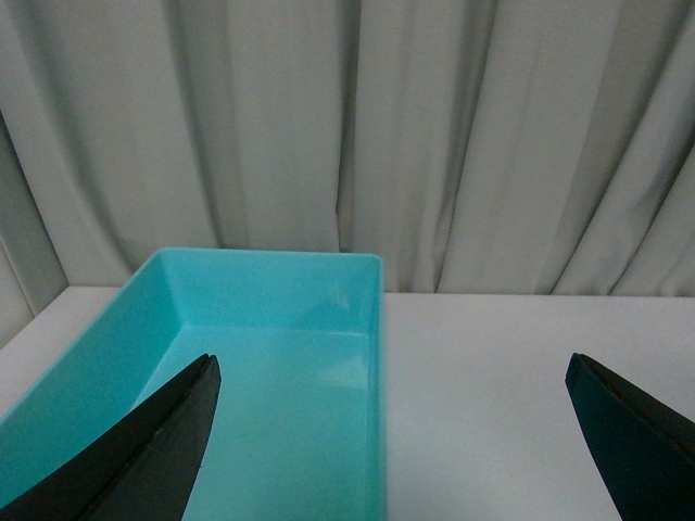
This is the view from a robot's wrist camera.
axial distance tip to the turquoise bin seen at (290, 322)	320mm
the turquoise bin seen at (290, 322) horizontal side vs hand	left
